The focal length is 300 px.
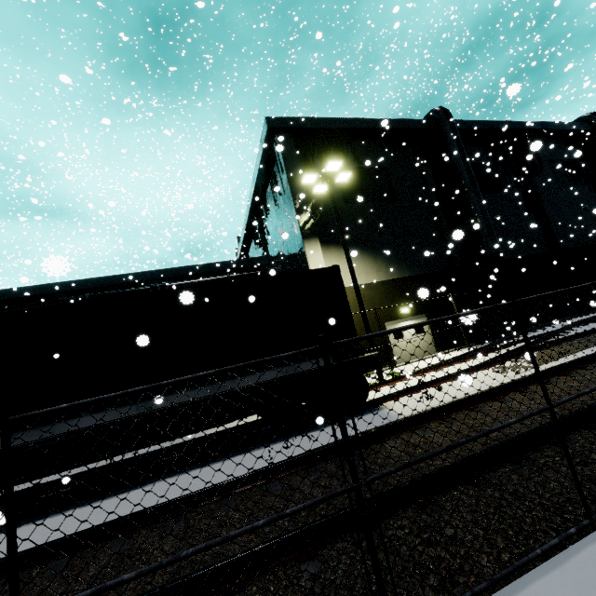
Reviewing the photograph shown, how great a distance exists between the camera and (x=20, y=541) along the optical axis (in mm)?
4996

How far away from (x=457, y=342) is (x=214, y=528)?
18.5m

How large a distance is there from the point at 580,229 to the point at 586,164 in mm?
7242

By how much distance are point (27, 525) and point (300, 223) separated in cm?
1525

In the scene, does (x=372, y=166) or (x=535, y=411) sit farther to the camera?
(x=372, y=166)

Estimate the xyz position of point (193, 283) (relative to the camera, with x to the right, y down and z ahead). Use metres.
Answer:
(-8.23, -1.13, 23.41)

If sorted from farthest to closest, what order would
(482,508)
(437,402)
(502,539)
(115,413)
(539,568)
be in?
(437,402) > (115,413) > (482,508) > (502,539) > (539,568)

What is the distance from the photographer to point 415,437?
17.8 feet

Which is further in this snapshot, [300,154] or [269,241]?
[269,241]

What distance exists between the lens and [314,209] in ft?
59.4

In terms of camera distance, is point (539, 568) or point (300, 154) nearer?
point (539, 568)

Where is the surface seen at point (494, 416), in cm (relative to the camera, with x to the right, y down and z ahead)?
(366, 220, 553)

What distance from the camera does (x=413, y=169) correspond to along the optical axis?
828 inches

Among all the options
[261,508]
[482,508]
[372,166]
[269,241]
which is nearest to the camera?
[482,508]

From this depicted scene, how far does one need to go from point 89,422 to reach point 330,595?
579 centimetres

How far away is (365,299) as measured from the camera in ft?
57.9

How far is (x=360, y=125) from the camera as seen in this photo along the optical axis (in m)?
19.3

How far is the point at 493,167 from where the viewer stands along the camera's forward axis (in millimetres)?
23453

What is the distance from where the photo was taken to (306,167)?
18.6m

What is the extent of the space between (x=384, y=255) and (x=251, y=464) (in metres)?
15.3

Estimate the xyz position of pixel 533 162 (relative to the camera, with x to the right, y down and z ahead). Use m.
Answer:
(18.63, -10.73, 23.61)

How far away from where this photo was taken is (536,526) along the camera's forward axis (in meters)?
2.78

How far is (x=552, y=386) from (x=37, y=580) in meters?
9.28
